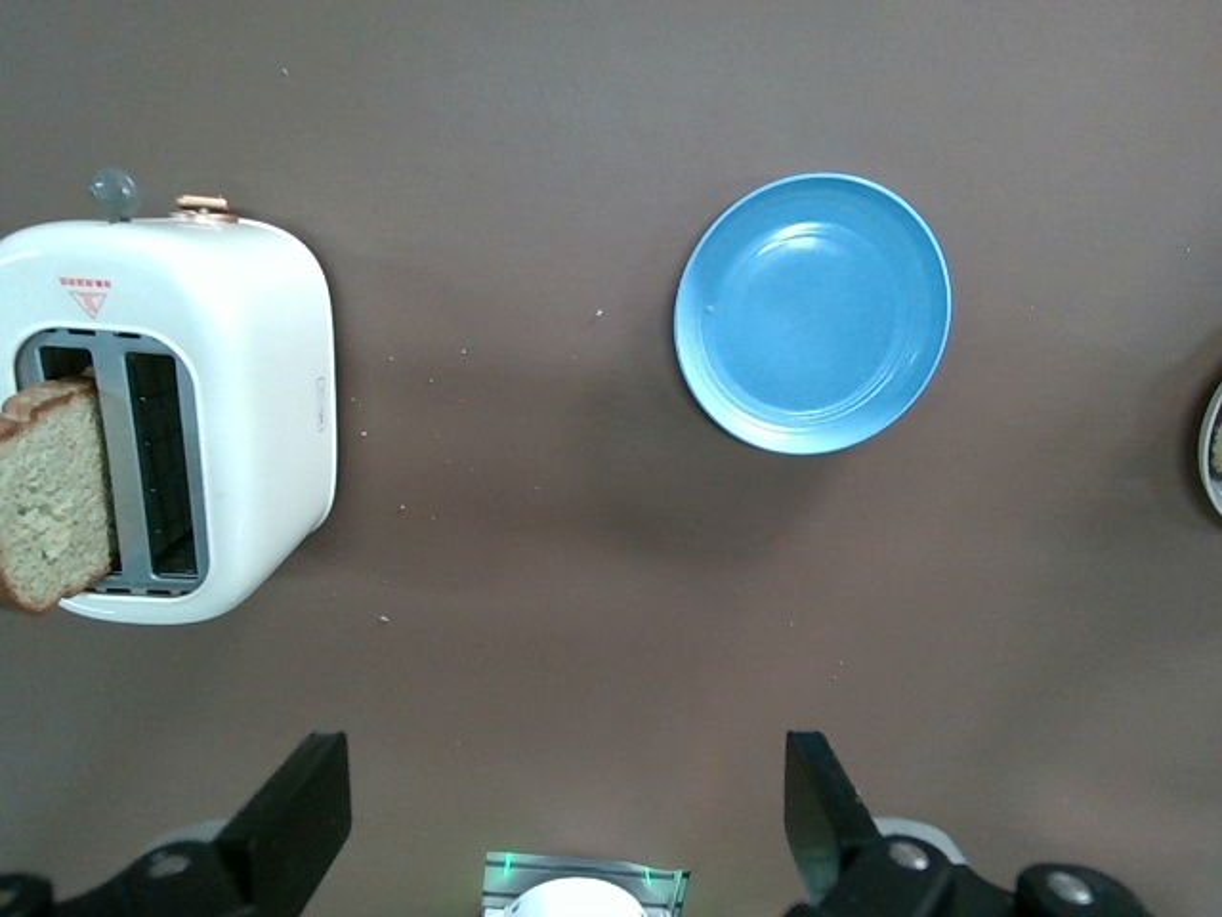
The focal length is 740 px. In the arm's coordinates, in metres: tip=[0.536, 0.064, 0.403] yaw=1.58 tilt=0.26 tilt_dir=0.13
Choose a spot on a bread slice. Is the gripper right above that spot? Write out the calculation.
Bread slice: pixel (58, 511)
Spot straight below the gripper: (584, 363)
Error right in the picture ≈ -0.266 m
Error up in the picture ≈ -0.026 m
Picture right, in the arm's axes = (cos(yaw), sin(yaw)) = (cos(1.58), sin(1.58)) = (-0.009, 1.000)
Picture up, in the arm's axes = (-sin(yaw), cos(yaw)) = (-1.000, -0.009)
Move = error right × picture right + error up × picture up = -0.266 × (-0.009, 1.000) + (-0.026) × (-1.000, -0.009) = (0.028, -0.266) m
Goal = tip + move = (0.536, 0.064) + (0.028, -0.266) = (0.564, -0.202) m
Length of the move = √(0.028² + (-0.266)²) = 0.267 m
Lined up (within 0.02 m)? 0.267 ≥ 0.02, so no
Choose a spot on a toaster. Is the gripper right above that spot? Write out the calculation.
Toaster: pixel (193, 314)
Spot straight below the gripper: (584, 363)
Error right in the picture ≈ -0.192 m
Error up in the picture ≈ 0.066 m
Picture right, in the arm's axes = (cos(yaw), sin(yaw)) = (cos(1.58), sin(1.58)) = (-0.009, 1.000)
Picture up, in the arm's axes = (-sin(yaw), cos(yaw)) = (-1.000, -0.009)
Move = error right × picture right + error up × picture up = -0.192 × (-0.009, 1.000) + 0.066 × (-1.000, -0.009) = (-0.064, -0.193) m
Goal = tip + move = (0.536, 0.064) + (-0.064, -0.193) = (0.472, -0.129) m
Length of the move = √((-0.064)² + (-0.193)²) = 0.203 m
Lined up (within 0.02 m)? 0.203 ≥ 0.02, so no
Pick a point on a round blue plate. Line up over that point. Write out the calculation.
Round blue plate: pixel (812, 310)
Spot straight below the gripper: (584, 363)
Error right in the picture ≈ 0.167 m
Error up in the picture ≈ 0.035 m
Picture right, in the arm's axes = (cos(yaw), sin(yaw)) = (cos(1.58), sin(1.58)) = (-0.009, 1.000)
Picture up, in the arm's axes = (-sin(yaw), cos(yaw)) = (-1.000, -0.009)
Move = error right × picture right + error up × picture up = 0.167 × (-0.009, 1.000) + 0.035 × (-1.000, -0.009) = (-0.037, 0.167) m
Goal = tip + move = (0.536, 0.064) + (-0.037, 0.167) = (0.499, 0.231) m
Length of the move = √((-0.037)² + 0.167²) = 0.171 m
Lined up before moving (within 0.02 m)? 0.171 ≥ 0.02, so no
